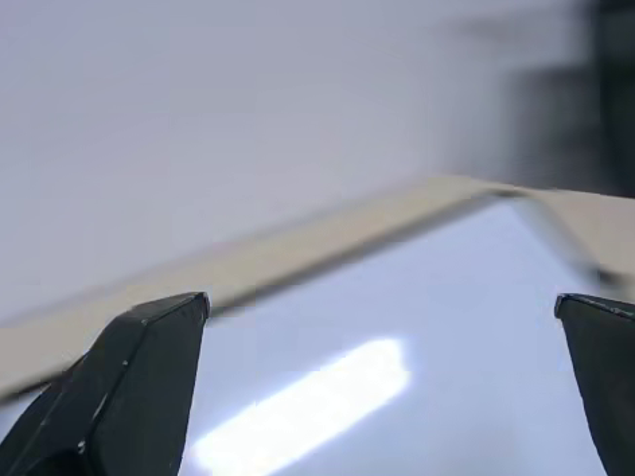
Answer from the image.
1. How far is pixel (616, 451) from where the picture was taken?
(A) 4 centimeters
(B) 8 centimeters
B
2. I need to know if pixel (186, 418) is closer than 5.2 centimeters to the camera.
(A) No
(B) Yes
A
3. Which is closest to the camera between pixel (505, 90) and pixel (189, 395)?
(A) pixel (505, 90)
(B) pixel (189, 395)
B
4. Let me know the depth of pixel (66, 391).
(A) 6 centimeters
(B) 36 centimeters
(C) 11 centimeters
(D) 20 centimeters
A
